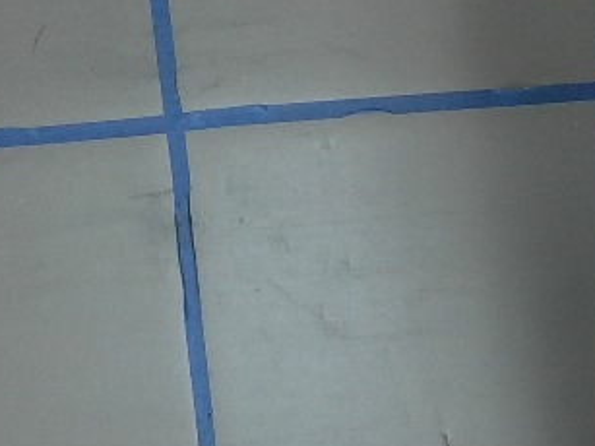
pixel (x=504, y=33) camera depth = 46.5 centimeters.
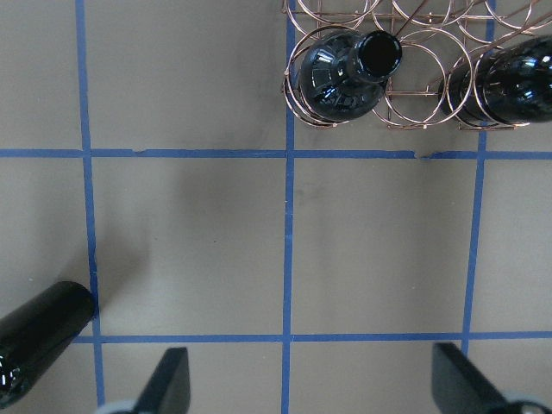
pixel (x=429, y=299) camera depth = 52.1 centimeters.
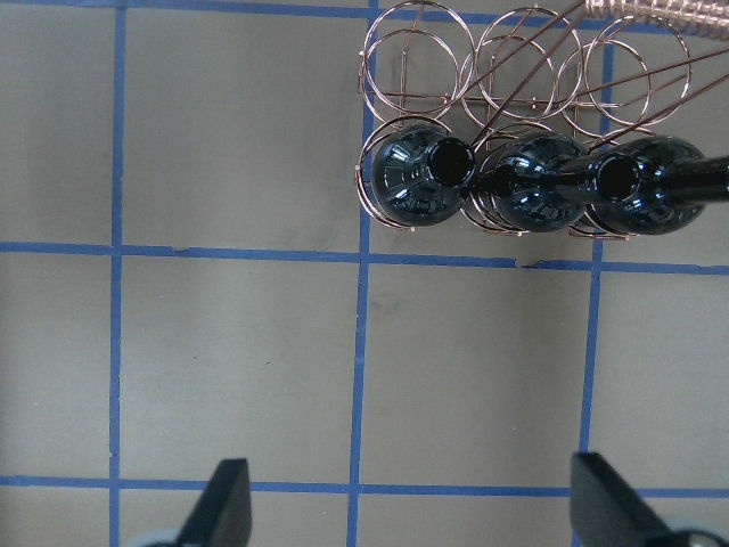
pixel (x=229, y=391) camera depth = 53.4 centimeters.
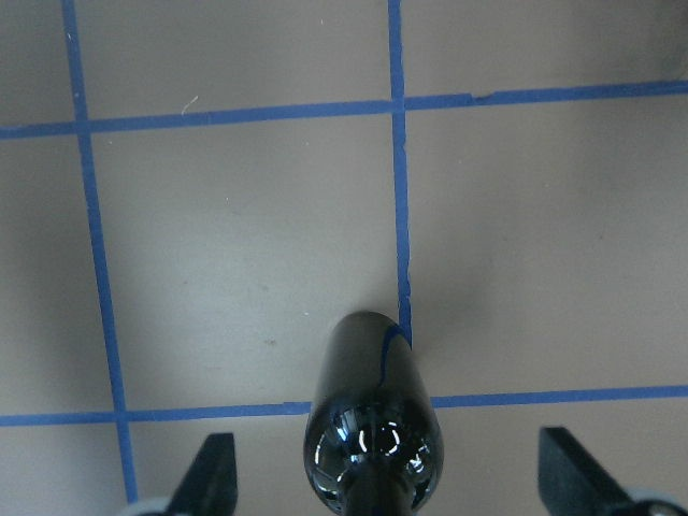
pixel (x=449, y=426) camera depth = 41.1 centimeters.
